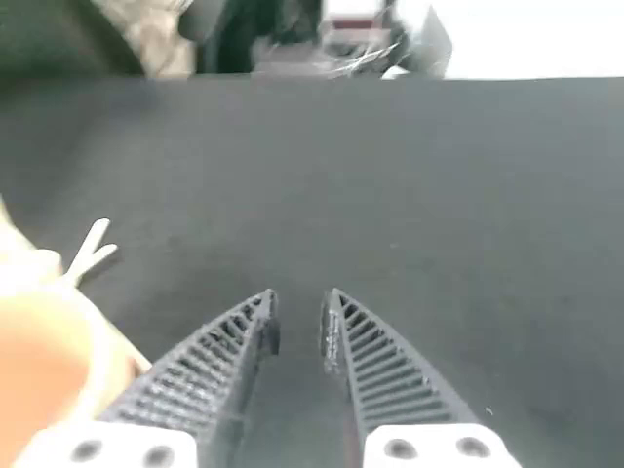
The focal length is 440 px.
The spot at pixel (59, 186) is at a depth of 418 millimeters.
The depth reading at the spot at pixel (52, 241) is 388 millimeters.
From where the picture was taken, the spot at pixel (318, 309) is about 368 millimeters away.
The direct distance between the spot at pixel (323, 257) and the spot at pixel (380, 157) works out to 135 millimeters.
